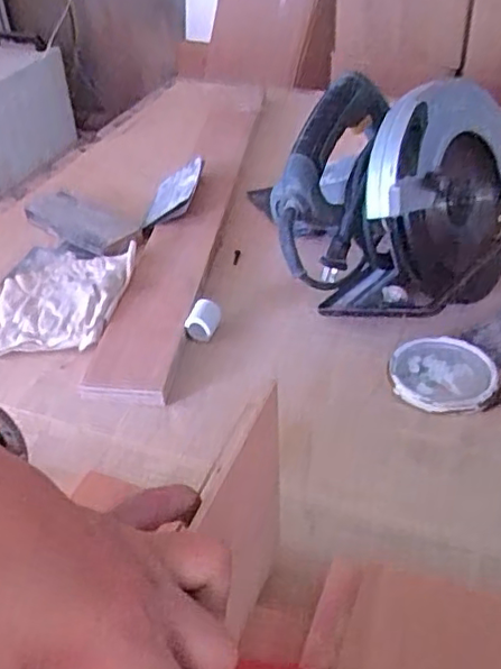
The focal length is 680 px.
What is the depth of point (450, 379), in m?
0.602
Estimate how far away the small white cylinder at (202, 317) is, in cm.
67.6
